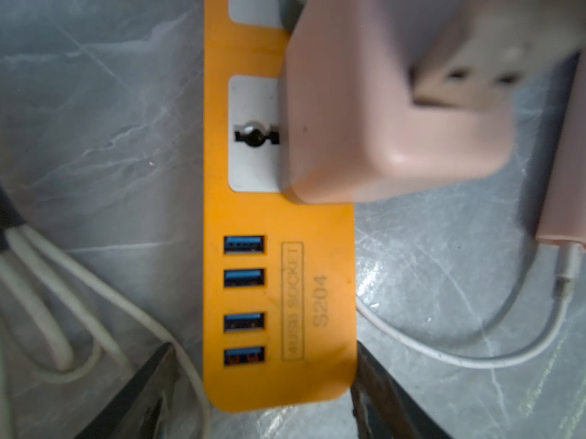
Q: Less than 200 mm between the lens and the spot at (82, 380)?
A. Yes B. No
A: A. Yes
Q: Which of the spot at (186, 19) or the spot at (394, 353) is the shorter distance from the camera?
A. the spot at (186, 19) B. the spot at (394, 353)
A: A. the spot at (186, 19)
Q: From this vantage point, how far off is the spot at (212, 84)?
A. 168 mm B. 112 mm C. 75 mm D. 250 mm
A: C. 75 mm
